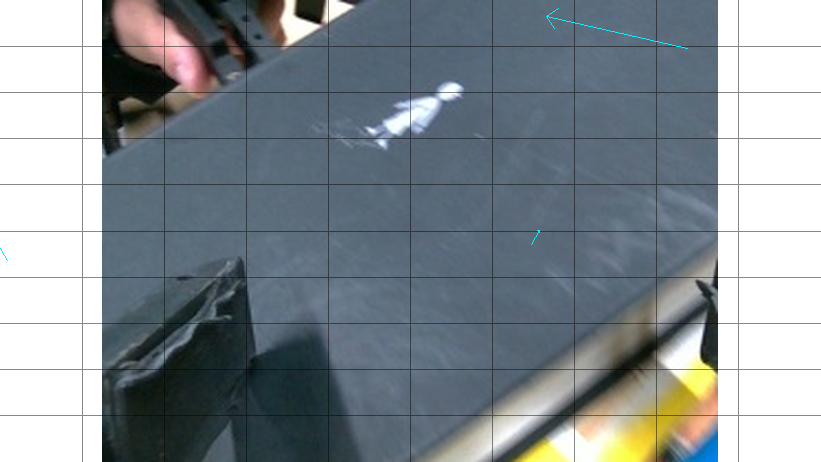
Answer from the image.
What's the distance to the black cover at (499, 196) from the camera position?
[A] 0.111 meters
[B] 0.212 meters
[A]
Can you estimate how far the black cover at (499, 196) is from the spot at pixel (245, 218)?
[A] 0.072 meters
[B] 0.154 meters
[A]
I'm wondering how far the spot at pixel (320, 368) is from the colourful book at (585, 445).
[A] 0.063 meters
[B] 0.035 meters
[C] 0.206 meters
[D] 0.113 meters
[A]
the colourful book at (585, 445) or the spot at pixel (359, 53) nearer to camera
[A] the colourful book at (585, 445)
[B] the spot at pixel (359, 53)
[A]
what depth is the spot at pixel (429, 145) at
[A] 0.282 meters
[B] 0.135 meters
[B]
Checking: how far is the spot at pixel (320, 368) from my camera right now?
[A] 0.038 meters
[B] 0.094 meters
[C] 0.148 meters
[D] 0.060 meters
[B]
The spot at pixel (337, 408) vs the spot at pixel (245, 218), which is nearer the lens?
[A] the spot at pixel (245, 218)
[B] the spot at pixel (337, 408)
[B]
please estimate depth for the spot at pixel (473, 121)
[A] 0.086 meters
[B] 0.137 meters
[B]
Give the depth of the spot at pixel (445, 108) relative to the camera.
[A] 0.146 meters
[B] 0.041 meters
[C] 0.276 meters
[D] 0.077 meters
[A]
